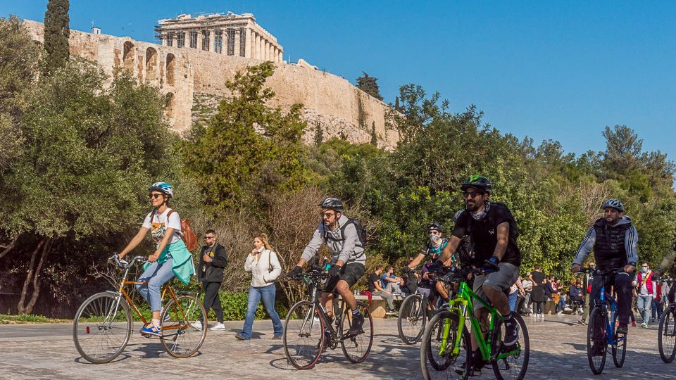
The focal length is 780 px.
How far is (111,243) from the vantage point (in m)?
26.9

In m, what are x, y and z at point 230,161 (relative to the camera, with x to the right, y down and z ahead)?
(-4.86, -1.29, 35.25)

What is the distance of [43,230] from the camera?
22.7 meters

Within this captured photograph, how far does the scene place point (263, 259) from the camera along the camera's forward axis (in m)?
12.1

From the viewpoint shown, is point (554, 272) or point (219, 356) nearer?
point (219, 356)

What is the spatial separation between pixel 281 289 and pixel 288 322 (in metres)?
19.2

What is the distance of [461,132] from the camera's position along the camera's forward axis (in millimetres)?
36531

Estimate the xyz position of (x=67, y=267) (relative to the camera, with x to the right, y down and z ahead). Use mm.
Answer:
(-9681, 2782, 27875)

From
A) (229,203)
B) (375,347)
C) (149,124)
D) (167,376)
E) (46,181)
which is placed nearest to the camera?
(167,376)

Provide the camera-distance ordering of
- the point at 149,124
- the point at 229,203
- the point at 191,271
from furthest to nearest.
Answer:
the point at 229,203 > the point at 149,124 > the point at 191,271

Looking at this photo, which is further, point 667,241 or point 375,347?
point 667,241

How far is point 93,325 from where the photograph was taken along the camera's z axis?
7.87 meters

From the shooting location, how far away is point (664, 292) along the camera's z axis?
80.6ft

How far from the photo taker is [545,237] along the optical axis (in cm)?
3822

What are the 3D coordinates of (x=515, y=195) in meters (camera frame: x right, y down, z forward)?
(7.85, 0.23, 34.41)

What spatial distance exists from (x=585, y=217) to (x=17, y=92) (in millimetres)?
35837

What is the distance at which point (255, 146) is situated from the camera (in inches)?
1415

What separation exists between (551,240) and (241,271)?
18.2m

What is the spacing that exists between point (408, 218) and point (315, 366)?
2607cm

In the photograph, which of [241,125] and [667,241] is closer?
[241,125]

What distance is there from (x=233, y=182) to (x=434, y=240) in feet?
78.9

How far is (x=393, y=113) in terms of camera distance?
1521 inches

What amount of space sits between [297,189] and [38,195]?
46.6 feet
